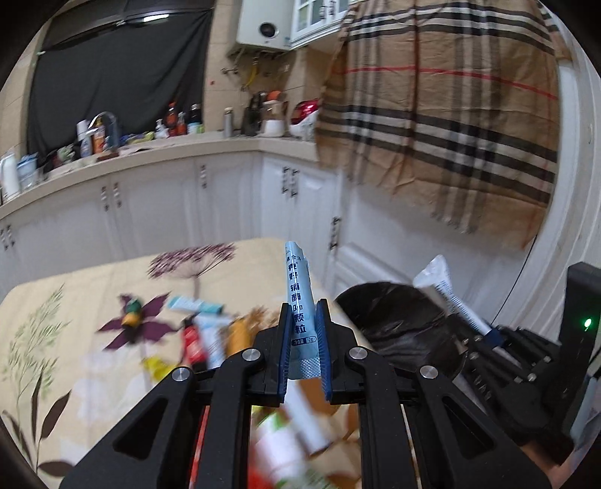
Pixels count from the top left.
The spot at (139, 172) — depth in cm?
Answer: 79.2 centimetres
How far apart, point to point, are the spot at (380, 313) and the spot at (311, 407) in cm?
Answer: 35.2 centimetres
What is the depth value of the spot at (409, 166) in cm?
Answer: 43.0 centimetres
Roughly how much farther back than the spot at (311, 407) is the spot at (477, 120) in cm?
Answer: 9.3 centimetres
